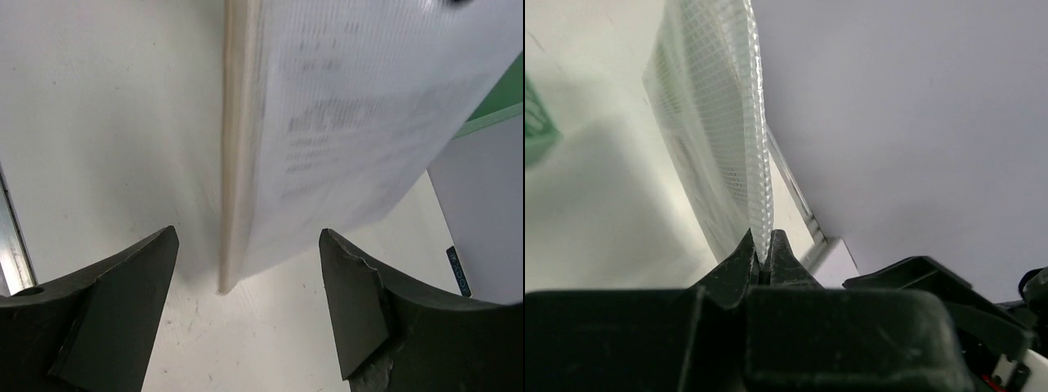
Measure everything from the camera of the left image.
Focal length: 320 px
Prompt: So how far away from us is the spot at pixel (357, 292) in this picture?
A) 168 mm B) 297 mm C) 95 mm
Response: C) 95 mm

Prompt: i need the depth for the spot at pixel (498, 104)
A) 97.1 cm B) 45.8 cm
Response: B) 45.8 cm

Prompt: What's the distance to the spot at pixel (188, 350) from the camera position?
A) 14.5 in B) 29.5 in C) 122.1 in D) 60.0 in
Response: A) 14.5 in

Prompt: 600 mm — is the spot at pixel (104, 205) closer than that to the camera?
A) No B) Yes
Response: B) Yes

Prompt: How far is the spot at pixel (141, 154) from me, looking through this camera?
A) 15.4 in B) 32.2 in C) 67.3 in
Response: A) 15.4 in

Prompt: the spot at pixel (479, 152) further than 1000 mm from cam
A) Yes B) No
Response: B) No

